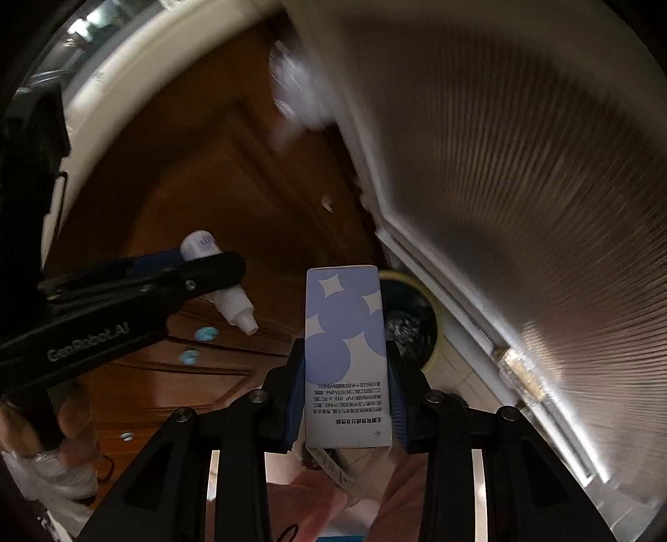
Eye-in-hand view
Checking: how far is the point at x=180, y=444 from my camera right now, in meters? 0.049 meters.
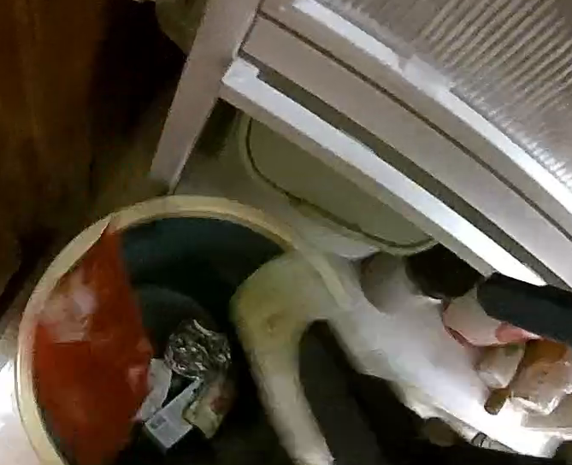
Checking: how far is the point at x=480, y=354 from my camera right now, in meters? 0.535 meters.
